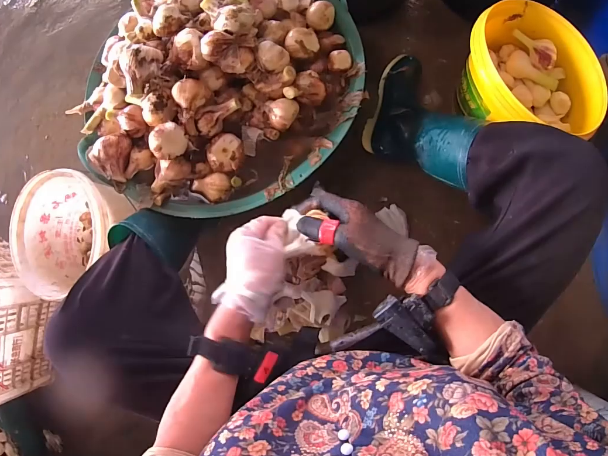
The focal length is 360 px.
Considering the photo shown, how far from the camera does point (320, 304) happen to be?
2.239 feet

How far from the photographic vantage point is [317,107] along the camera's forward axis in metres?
0.587

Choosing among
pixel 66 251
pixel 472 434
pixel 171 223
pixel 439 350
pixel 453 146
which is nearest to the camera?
pixel 472 434

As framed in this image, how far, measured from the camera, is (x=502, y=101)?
0.480 meters

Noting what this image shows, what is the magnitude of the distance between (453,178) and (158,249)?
0.470 meters

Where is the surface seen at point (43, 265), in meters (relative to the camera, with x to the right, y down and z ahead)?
(-0.548, 0.070, 0.618)

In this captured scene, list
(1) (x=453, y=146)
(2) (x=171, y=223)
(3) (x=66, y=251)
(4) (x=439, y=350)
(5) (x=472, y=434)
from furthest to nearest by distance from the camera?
(3) (x=66, y=251)
(2) (x=171, y=223)
(1) (x=453, y=146)
(4) (x=439, y=350)
(5) (x=472, y=434)

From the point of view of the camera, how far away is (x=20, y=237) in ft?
1.890

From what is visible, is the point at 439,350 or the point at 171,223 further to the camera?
the point at 171,223

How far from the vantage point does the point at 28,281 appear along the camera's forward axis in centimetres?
54.6

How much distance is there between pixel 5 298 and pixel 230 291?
1.925 ft

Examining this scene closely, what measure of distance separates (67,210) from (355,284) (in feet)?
2.162

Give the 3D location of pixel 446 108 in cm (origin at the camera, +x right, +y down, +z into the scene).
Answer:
(31.4, -26.3, 71.9)

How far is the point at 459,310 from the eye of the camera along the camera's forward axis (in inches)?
13.40

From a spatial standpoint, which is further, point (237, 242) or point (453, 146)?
point (453, 146)

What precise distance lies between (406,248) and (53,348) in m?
0.445

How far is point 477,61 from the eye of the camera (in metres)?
0.490

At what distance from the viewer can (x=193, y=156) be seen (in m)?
0.591

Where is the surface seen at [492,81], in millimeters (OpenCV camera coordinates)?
(301, -232, 479)

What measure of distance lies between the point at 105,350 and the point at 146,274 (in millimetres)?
131

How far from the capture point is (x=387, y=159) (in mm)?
720

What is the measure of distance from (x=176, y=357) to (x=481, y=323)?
350mm

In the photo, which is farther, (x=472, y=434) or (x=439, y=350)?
(x=439, y=350)
